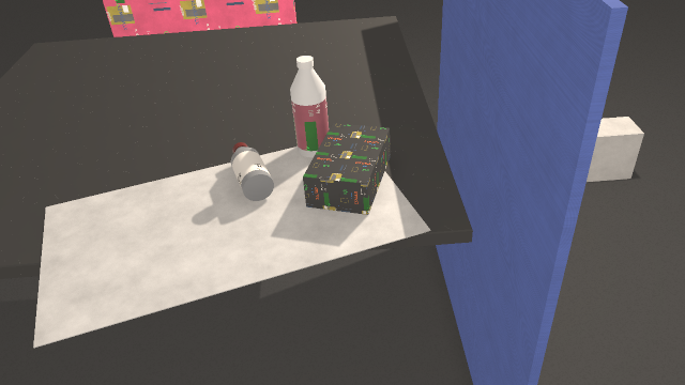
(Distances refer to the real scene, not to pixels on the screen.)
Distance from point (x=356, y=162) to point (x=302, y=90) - 17cm
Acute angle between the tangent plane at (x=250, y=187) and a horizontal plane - 89 degrees
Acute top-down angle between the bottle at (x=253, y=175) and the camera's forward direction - 19 degrees
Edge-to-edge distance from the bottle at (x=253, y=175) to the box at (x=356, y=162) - 6cm
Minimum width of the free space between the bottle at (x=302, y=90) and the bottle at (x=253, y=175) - 8cm
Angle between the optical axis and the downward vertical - 53 degrees
